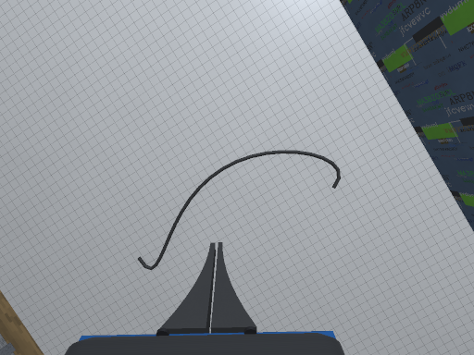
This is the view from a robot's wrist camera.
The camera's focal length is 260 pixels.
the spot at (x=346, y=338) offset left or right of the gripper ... 17 cm right
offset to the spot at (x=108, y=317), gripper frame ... 17 cm left, 22 cm down and 14 cm forward
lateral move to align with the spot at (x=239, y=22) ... 2 cm right
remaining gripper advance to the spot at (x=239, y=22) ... 24 cm
